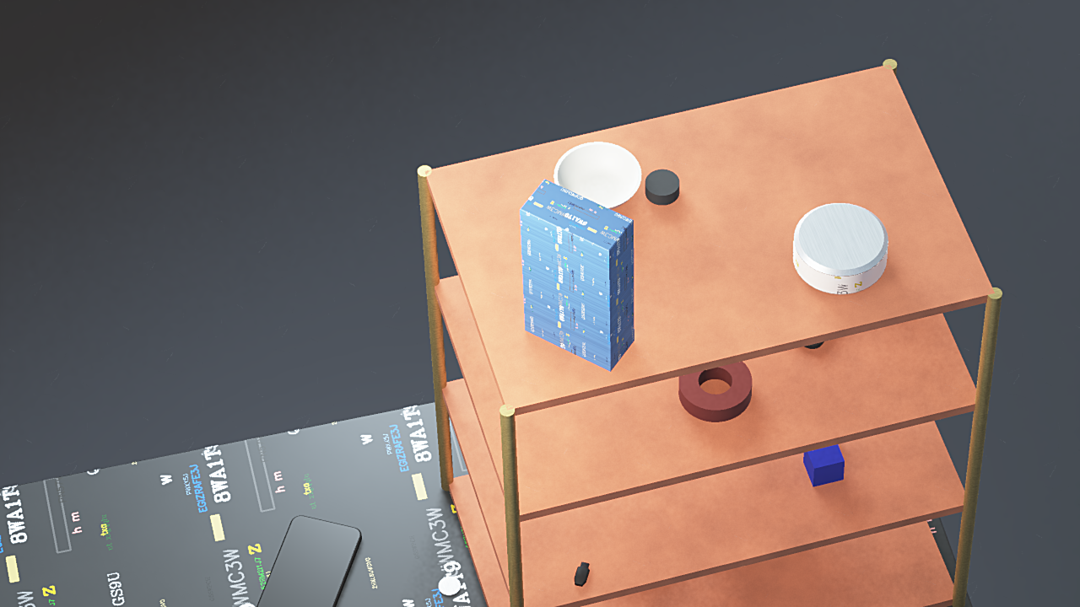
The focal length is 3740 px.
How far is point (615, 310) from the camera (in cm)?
327.4
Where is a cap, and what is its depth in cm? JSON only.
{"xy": [662, 187], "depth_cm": 344.4}
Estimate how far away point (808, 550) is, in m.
3.81
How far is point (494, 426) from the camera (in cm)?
350.3
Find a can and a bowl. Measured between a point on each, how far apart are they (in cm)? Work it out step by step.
Can: at (840, 249), depth ~ 336.8 cm
Bowl: at (599, 173), depth ~ 347.0 cm
Offset in the image plane ~ 22.7 cm
Depth offset = 347.0 - 336.8 = 10.2 cm
Straight-line distance = sqrt(offset in the image plane**2 + depth offset**2) = sqrt(22.7**2 + 10.2**2) = 24.9 cm
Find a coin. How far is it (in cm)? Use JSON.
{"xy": [449, 586], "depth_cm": 380.1}
